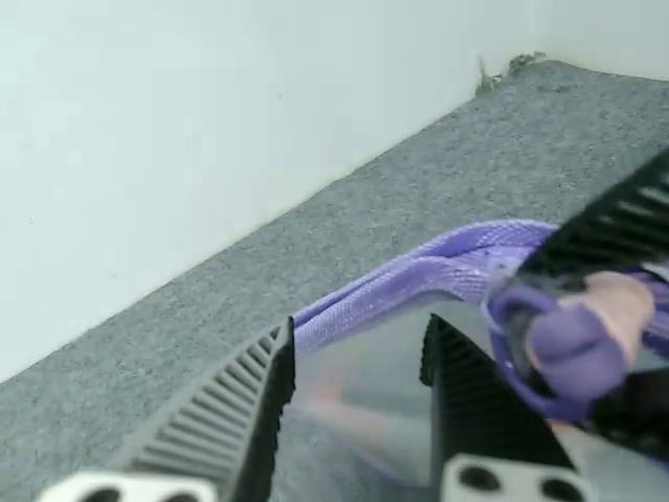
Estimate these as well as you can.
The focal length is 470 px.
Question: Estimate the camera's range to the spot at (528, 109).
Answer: 0.614 metres or so.

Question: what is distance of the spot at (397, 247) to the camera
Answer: The depth is 0.466 metres.

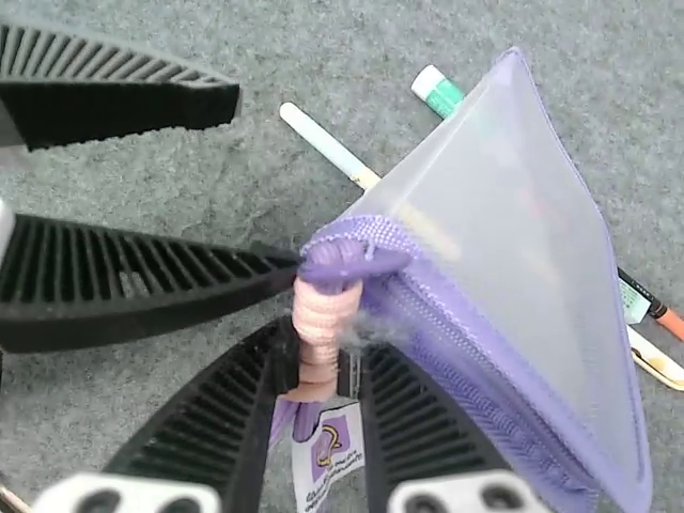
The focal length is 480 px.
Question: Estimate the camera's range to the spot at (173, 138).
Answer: 0.293 metres or so.

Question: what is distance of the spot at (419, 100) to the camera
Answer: The depth is 0.322 metres.

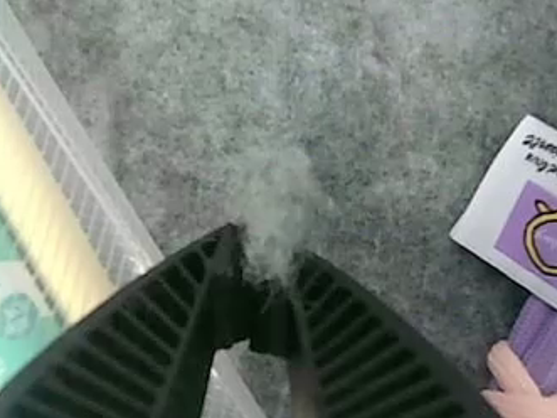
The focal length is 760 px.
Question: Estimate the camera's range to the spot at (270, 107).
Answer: 0.145 metres or so.

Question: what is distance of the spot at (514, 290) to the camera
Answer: The depth is 0.144 metres.

